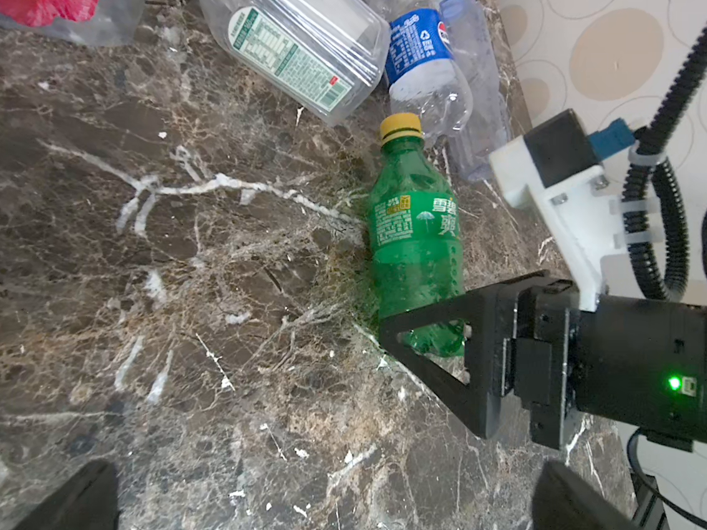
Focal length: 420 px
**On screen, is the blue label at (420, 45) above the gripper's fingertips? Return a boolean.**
True

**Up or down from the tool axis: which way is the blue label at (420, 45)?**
Up

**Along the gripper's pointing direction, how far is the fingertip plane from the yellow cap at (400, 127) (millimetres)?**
Around 235 millimetres

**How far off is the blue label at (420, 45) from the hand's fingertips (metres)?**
Around 0.310 metres

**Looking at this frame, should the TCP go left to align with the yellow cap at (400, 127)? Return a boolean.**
False

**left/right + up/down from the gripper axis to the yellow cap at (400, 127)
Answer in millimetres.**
Right 57 millimetres / up 28 millimetres

